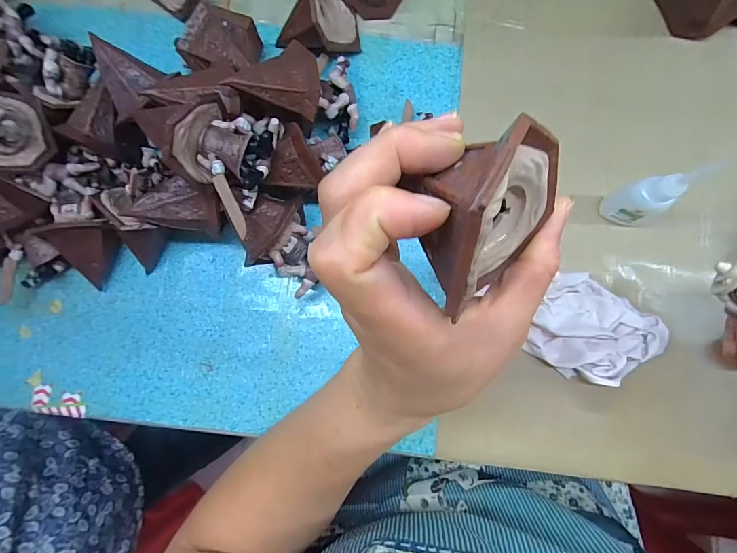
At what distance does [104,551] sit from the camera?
0.453 meters

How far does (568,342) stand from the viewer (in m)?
0.290

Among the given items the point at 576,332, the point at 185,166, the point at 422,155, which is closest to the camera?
the point at 422,155

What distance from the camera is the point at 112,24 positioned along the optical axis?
1.245 feet

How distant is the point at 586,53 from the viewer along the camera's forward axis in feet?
1.069

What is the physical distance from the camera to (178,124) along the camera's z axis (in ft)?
0.781

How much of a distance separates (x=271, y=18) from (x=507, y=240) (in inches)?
14.01

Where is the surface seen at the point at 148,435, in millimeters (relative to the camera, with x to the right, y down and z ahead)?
(-369, 267, 639)

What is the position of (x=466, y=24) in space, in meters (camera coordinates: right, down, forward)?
(0.089, -0.228, 0.345)

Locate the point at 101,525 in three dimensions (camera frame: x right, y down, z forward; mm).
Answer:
(-316, 295, 451)

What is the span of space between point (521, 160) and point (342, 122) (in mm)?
230

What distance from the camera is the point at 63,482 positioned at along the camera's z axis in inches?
17.68

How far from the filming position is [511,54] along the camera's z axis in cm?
33.6

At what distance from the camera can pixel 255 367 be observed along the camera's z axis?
0.324 m

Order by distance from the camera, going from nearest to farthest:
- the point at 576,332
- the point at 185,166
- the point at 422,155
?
the point at 422,155 → the point at 185,166 → the point at 576,332

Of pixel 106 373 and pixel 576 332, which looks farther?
pixel 106 373

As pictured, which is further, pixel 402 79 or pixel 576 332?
pixel 402 79

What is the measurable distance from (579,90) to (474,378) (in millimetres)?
293

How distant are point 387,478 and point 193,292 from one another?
261 millimetres

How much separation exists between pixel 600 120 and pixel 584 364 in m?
0.205

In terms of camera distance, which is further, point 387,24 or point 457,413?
point 387,24

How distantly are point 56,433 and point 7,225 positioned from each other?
31.8cm

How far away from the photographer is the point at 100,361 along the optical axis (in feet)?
1.118
